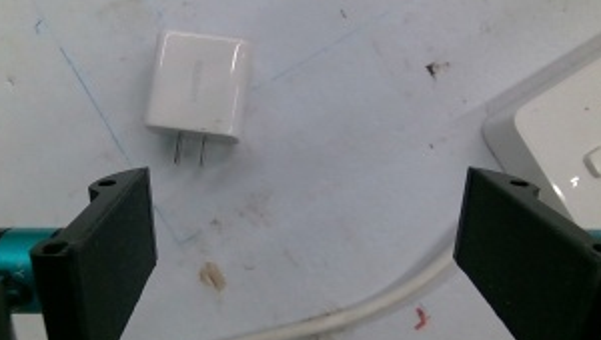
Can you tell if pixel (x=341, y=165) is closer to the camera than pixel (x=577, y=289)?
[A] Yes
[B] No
B
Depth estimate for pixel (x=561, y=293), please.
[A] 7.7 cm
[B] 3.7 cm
A
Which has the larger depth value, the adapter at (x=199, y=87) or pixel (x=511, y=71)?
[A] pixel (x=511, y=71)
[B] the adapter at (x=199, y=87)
A
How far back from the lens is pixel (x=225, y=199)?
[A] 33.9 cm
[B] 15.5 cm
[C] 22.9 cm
C
